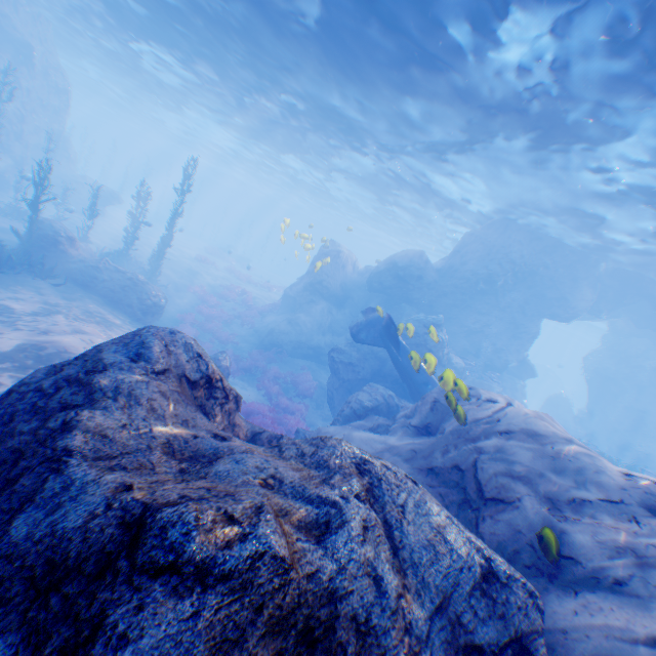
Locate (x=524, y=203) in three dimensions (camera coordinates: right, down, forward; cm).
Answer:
(1096, -695, 1831)

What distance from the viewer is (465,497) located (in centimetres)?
532

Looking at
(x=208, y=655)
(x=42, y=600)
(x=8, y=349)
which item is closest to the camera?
(x=208, y=655)

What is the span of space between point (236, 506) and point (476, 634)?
225cm

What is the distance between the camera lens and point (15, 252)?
44.7 ft

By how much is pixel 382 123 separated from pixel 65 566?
63.6 ft

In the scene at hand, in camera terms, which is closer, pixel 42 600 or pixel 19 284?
pixel 42 600

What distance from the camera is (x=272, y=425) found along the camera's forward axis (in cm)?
1230

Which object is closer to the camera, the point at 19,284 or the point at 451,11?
the point at 451,11

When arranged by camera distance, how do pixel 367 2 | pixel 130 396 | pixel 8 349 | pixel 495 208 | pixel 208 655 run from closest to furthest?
1. pixel 208 655
2. pixel 130 396
3. pixel 8 349
4. pixel 367 2
5. pixel 495 208

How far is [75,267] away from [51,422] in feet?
51.8

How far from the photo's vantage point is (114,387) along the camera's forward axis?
10.4 ft

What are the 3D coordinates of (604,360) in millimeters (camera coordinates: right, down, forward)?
(24779, 2896, 29422)

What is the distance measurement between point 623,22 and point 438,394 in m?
9.30

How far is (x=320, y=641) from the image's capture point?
75.6 inches

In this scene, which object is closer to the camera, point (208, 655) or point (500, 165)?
point (208, 655)

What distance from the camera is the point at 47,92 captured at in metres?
25.5

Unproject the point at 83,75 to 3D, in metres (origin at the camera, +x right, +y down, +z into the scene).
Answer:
(-27.81, -28.74, 37.31)

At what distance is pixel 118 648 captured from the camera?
1.37 meters

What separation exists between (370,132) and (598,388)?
29.7 meters

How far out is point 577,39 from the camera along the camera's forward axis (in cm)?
804

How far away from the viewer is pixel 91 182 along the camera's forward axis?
29.4m

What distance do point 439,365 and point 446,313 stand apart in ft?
19.5
